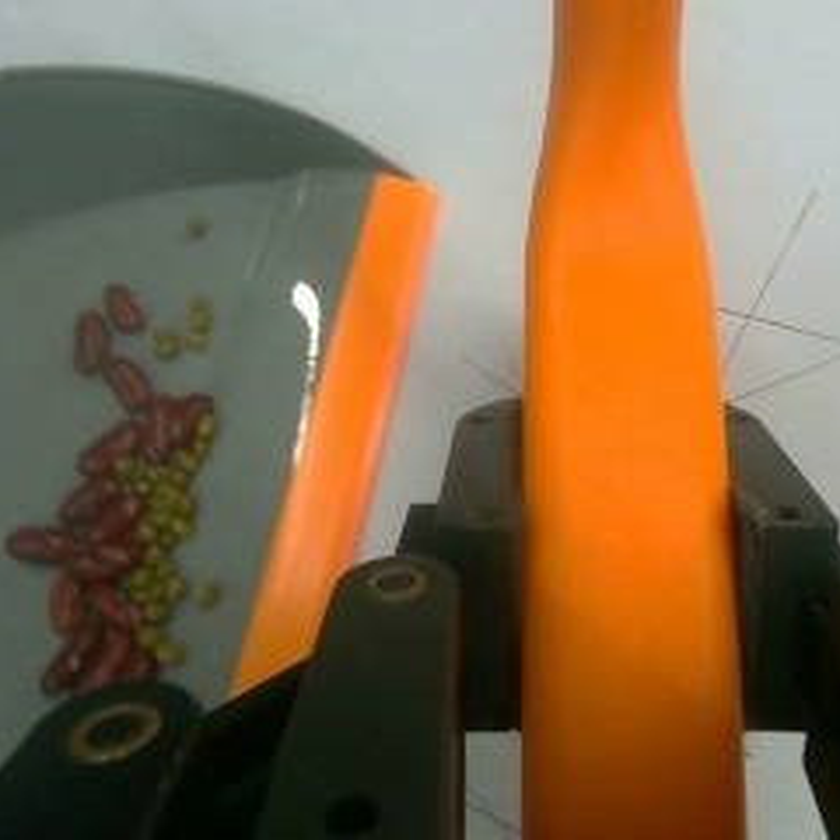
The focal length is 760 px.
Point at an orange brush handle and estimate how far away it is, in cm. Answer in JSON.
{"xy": [631, 715], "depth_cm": 7.4}
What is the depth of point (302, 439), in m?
0.179
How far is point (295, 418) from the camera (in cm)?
18.1
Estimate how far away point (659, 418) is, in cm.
8.6
